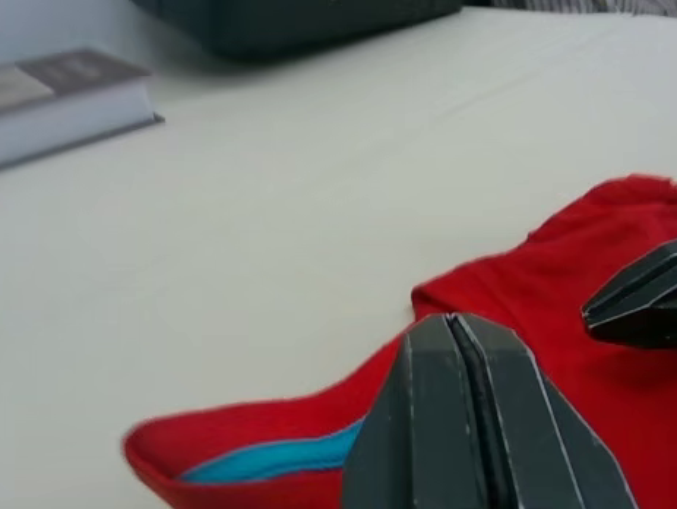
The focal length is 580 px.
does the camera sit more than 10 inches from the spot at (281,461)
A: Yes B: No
B
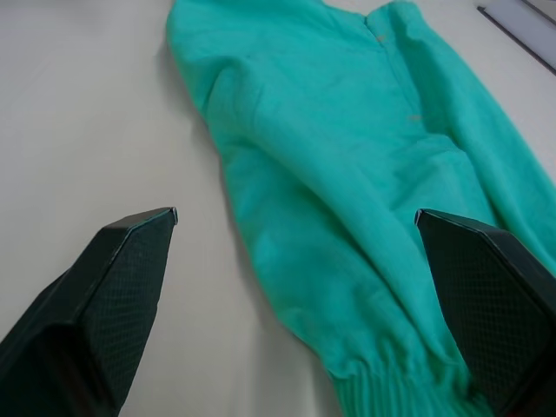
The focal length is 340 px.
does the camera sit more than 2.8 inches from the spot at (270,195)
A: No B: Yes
B
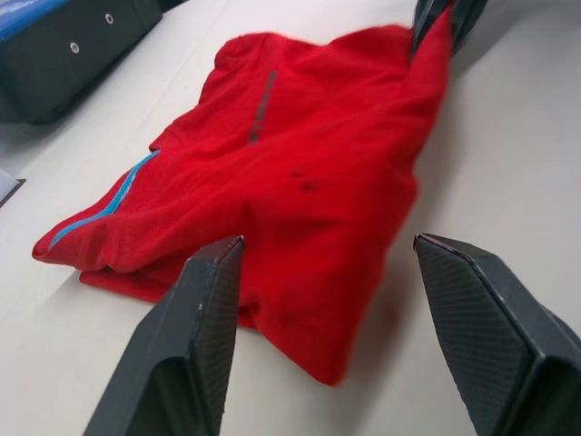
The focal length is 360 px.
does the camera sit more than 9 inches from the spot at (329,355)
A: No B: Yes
A
